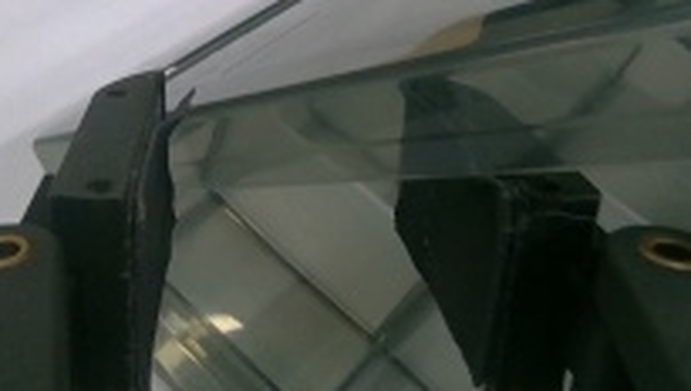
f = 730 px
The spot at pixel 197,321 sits 18 centimetres from the camera.
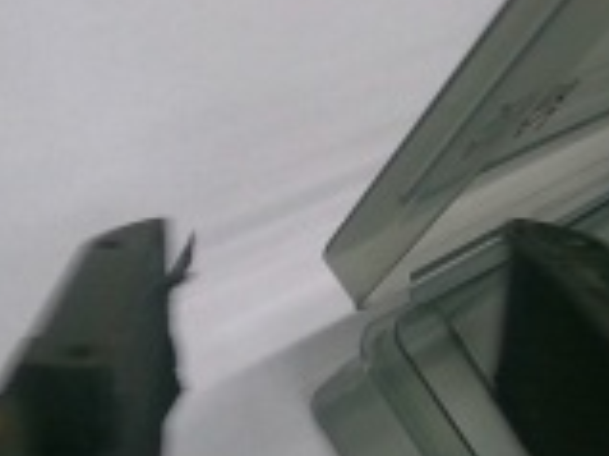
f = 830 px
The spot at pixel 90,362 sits 7 centimetres from the camera.
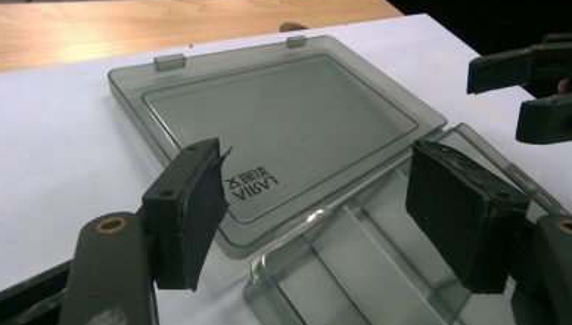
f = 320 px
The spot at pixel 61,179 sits 16 centimetres from the camera.
